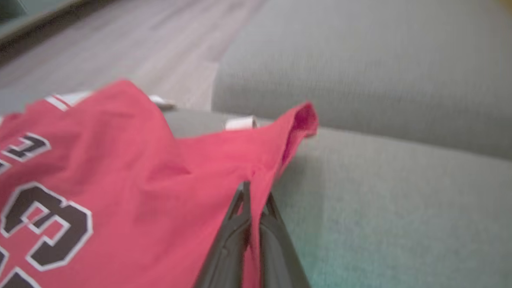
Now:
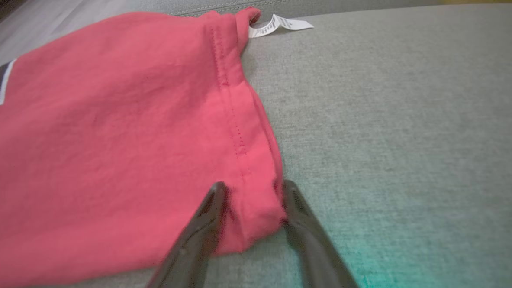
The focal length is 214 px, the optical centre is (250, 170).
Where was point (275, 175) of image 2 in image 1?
moved
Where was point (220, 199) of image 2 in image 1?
moved
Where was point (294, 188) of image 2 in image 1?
moved
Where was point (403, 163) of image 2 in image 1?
out of view
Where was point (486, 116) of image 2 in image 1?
out of view
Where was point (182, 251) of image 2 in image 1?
on the gripper
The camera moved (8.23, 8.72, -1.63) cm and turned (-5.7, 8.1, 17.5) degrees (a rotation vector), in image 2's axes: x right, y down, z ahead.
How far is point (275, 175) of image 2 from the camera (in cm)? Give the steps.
Match in image 1: it moved, so can't triangulate
Depth by eye ~ 10.1 cm
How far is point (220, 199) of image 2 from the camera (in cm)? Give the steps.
Match in image 1: it moved, so can't triangulate
Depth by eye ~ 9.5 cm
